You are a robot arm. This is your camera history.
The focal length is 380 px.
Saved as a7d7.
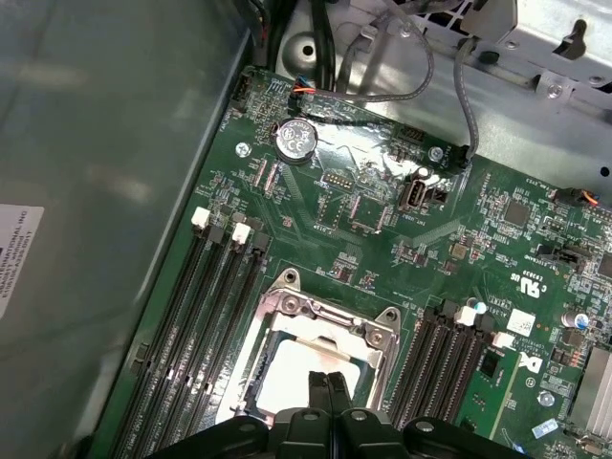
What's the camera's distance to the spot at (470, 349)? 19.2 centimetres
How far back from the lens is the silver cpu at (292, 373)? 18.4 centimetres
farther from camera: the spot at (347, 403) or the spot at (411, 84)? the spot at (411, 84)
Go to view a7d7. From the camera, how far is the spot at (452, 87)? 21.4 centimetres
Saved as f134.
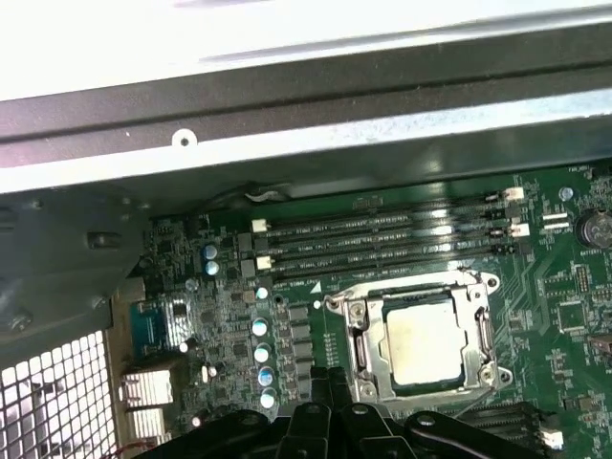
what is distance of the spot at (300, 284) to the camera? 22.3 centimetres
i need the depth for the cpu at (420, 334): 21.4 centimetres
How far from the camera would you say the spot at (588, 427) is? 22.0 centimetres
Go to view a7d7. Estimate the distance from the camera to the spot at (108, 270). 14.2 centimetres
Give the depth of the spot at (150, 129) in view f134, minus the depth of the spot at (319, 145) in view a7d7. -12.1 centimetres
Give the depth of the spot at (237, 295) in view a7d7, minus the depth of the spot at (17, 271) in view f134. 8.9 centimetres
